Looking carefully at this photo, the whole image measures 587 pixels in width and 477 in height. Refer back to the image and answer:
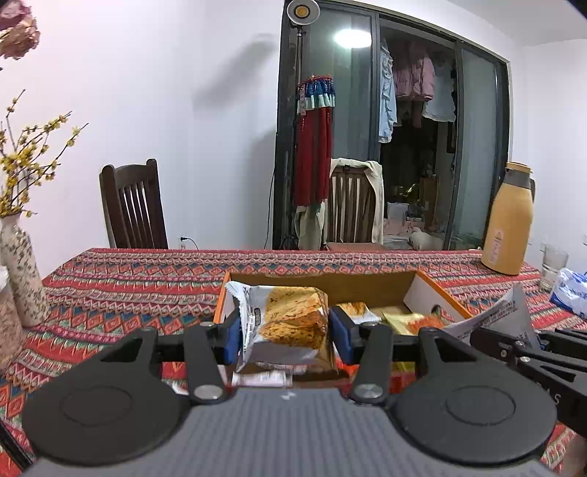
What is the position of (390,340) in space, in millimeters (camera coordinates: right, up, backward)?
(35, -34, -88)

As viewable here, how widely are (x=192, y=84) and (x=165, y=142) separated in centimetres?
63.1

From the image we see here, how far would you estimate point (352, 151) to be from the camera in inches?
79.59

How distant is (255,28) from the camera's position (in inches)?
59.66

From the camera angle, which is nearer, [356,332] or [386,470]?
[386,470]

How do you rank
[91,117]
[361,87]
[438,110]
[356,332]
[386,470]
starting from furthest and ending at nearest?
[438,110], [361,87], [91,117], [356,332], [386,470]

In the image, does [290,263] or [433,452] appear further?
[290,263]

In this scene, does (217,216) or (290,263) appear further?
(217,216)

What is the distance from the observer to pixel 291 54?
5.263ft

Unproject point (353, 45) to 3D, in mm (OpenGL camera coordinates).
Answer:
(509, 1596, -1737)

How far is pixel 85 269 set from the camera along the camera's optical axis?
0.523 meters

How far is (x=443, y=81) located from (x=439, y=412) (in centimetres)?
334.6

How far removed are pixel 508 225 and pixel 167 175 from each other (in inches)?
57.63

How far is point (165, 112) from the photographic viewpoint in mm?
1162

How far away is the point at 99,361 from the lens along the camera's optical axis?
0.202ft

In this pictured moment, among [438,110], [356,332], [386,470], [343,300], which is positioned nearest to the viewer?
[386,470]

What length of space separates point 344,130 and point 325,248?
980 mm

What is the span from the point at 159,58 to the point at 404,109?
111.72 inches

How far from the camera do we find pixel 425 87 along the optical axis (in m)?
2.189

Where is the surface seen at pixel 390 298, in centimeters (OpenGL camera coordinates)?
(17.7, -9.5, -45.5)

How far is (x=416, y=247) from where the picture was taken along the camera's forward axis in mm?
2914

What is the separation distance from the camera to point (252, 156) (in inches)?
72.19

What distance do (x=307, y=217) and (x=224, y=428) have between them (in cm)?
161.5
